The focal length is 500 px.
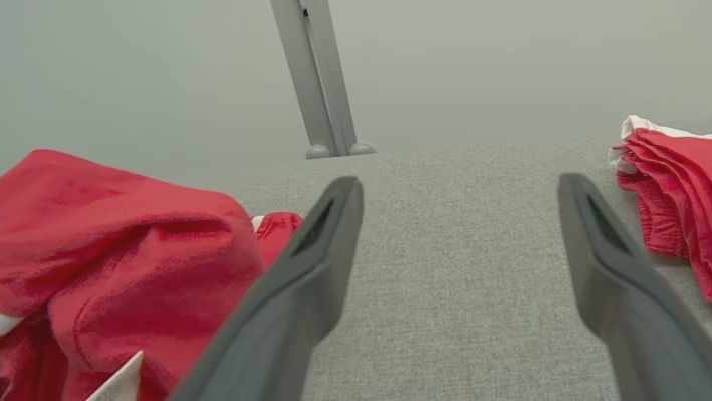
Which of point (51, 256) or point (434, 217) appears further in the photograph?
point (434, 217)

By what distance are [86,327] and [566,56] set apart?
648 mm

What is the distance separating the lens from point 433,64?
27.18 inches

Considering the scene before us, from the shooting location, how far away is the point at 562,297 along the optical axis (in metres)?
0.257

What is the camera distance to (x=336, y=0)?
66.5cm

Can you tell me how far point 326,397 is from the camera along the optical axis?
0.243 meters

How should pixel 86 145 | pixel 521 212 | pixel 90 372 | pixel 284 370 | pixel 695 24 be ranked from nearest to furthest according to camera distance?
pixel 284 370 < pixel 90 372 < pixel 521 212 < pixel 695 24 < pixel 86 145

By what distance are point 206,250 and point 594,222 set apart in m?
0.165

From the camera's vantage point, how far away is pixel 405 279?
29.5cm

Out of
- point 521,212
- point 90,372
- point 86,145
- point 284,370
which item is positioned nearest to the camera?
point 284,370

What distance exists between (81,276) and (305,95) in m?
0.571

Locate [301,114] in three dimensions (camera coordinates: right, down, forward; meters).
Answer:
(-0.080, -0.133, 0.774)

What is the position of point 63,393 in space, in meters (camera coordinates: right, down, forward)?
(-0.117, 0.077, 0.228)

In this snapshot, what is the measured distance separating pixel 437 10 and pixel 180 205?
0.531m

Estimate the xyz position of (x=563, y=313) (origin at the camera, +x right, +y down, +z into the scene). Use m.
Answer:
(0.108, 0.059, 0.250)

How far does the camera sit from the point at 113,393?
0.666 feet

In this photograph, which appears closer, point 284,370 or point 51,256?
point 284,370

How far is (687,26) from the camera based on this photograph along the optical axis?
0.605 meters

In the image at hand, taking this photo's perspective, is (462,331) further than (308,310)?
Yes

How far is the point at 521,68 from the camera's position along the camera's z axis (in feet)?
2.207

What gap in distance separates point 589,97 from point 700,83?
165 millimetres

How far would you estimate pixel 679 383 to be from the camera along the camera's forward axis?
2.37 inches

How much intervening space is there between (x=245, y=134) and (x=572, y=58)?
0.510m
